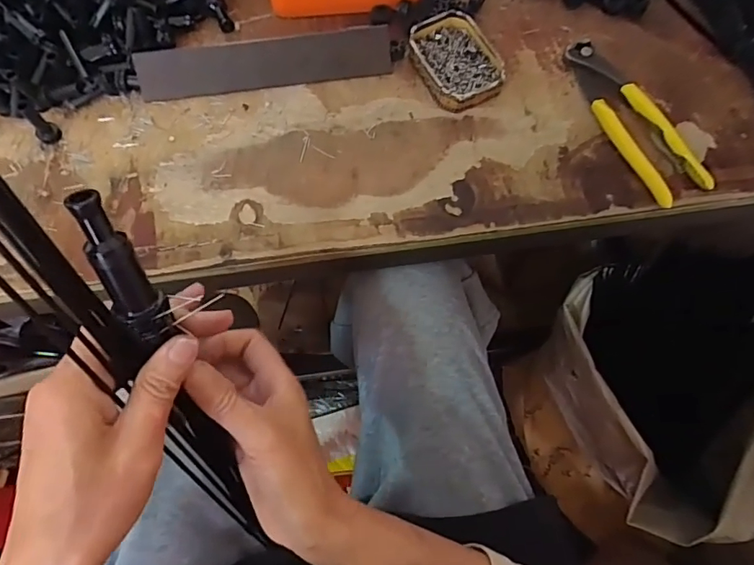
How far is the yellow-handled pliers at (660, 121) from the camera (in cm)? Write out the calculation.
Edge pixels: (586, 40), (701, 189)
Physical size across the line of sight: about 15.7 cm
Size in the image = sqrt((701 - 586)^2 + (189 - 40)^2) = 188 px
Focal length: about 500 px
Distance from the camera = focal length * physical size / size in the image = 500 * 15.7 / 188 = 41.8 cm
